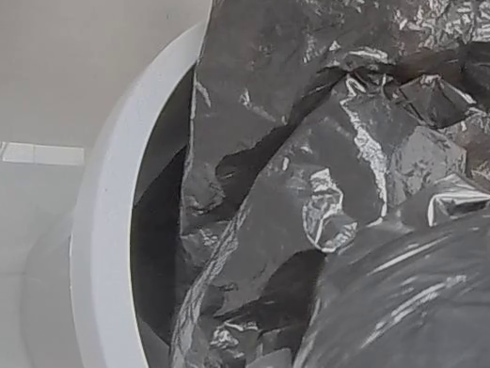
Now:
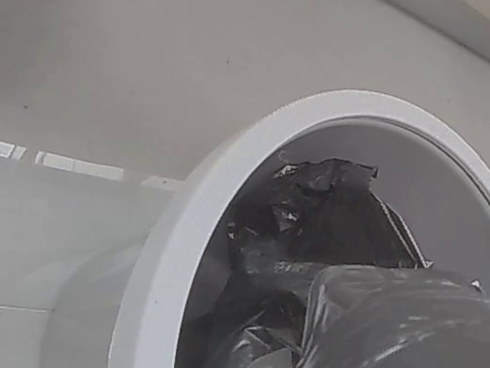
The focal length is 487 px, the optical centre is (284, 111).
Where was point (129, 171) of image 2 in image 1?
[82, 131]
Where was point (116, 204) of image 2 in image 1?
[73, 164]
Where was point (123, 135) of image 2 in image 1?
[72, 96]
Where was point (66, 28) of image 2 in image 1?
[3, 0]
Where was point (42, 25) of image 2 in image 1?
out of view
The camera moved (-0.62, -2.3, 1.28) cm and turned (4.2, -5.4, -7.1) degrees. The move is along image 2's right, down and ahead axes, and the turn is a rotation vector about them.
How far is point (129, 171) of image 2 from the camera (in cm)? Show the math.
In image 1: (82, 131)
Lens distortion: too large to triangulate
Depth ≈ 38.8 cm
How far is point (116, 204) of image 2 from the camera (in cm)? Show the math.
In image 1: (73, 164)
Lens distortion: too large to triangulate
Depth ≈ 37.0 cm
